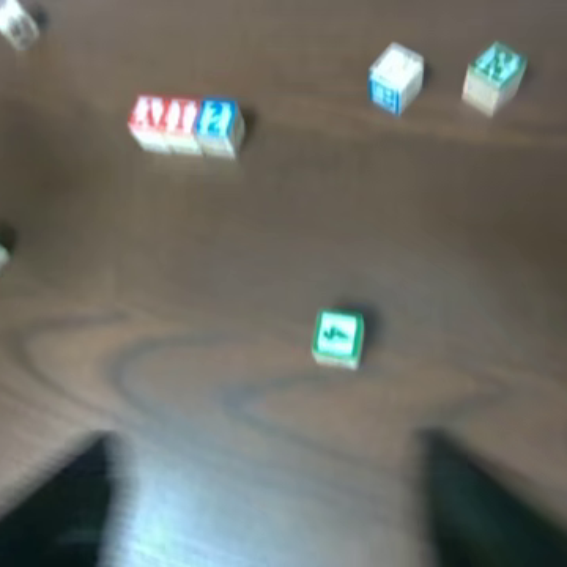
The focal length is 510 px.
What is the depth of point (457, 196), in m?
0.376
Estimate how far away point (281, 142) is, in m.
0.423
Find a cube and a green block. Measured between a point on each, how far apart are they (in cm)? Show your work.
Cube: at (397, 70), depth ~ 38.5 cm
Green block: at (498, 65), depth ~ 36.8 cm
Difference in the image plane ~ 6.9 cm
Depth difference = 38.5 - 36.8 = 1.7 cm
Straight-line distance = sqrt(difference in the image plane**2 + depth difference**2) = sqrt(6.9**2 + 1.7**2) = 7.1 cm
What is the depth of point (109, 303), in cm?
41.3
